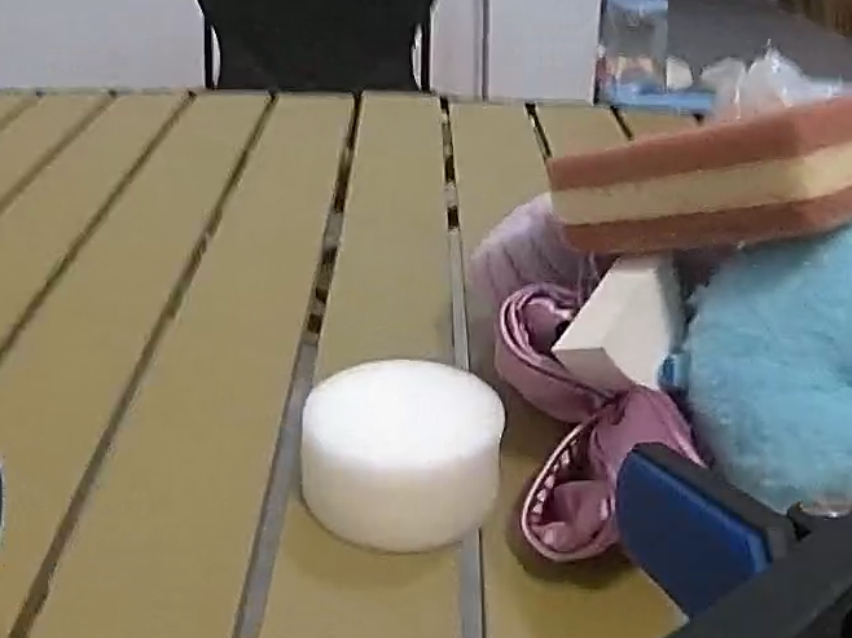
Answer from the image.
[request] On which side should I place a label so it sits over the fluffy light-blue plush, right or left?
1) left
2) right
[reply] 2) right
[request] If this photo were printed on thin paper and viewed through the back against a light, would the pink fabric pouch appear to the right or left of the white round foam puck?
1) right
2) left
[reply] 2) left
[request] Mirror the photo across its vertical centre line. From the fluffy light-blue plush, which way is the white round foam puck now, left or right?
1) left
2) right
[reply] 2) right
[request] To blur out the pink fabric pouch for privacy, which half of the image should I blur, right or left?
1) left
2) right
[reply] 2) right
